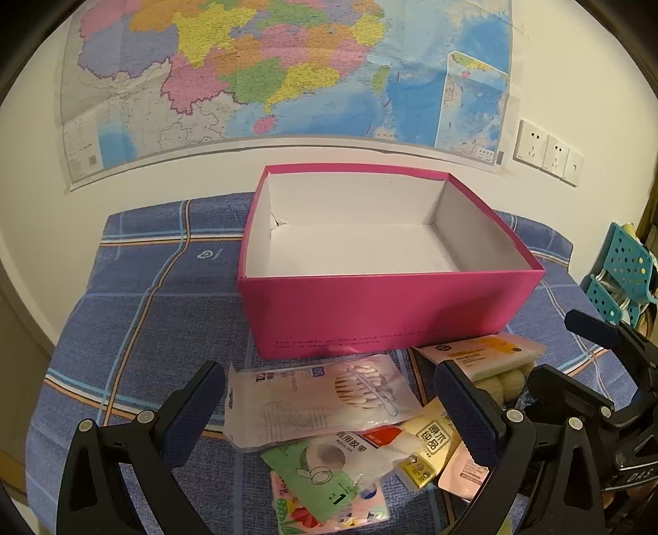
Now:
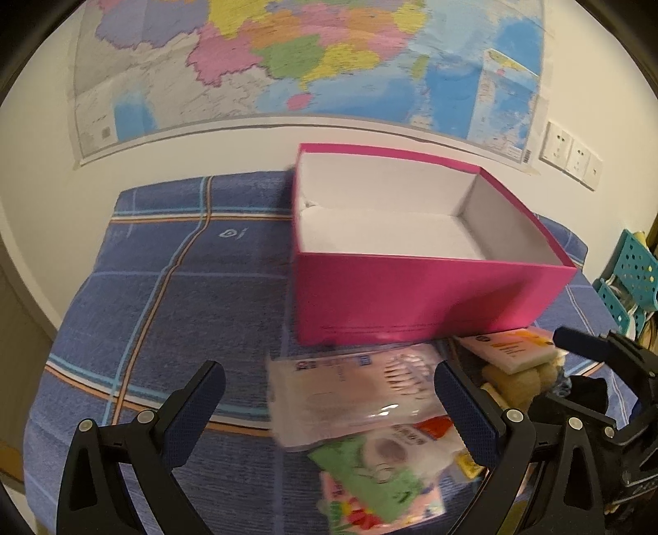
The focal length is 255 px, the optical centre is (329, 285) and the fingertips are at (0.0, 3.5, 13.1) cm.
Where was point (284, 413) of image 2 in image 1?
[240, 419]
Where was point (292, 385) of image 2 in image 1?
[249, 394]
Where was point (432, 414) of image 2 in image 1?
[379, 422]
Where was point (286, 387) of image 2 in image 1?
[244, 396]
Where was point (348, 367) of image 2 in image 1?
[301, 378]
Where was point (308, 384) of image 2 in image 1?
[264, 393]
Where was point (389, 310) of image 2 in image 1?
[343, 325]
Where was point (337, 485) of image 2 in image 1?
[283, 484]
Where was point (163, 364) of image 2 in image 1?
[145, 376]
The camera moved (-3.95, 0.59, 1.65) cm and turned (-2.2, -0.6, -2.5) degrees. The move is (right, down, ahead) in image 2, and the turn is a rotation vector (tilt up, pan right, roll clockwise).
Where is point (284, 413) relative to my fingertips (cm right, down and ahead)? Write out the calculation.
In image 1: (240, 419)
Lens distortion: too large to triangulate
Estimated depth ≈ 15.8 cm
Right of the camera ≈ -3.1 cm
Down from the camera ≈ 8.9 cm
From the fingertips = (right, down, depth) − fingertips = (-3.1, 8.9, 15.8) − (0.0, 3.5, 13.1) = (-3.1, 5.4, 2.7) cm
If I closed now, would that point be between the fingertips? no
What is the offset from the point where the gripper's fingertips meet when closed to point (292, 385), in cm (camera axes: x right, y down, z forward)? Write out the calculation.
In image 1: (249, 394)
Lens distortion: too large to triangulate
Estimated depth ≈ 17.9 cm
Right of the camera ≈ -2.8 cm
Down from the camera ≈ 7.5 cm
From the fingertips = (right, down, depth) − fingertips = (-2.8, 7.5, 17.9) − (0.0, 3.5, 13.1) = (-2.8, 4.0, 4.8) cm
If I closed now, would that point be between the fingertips? no
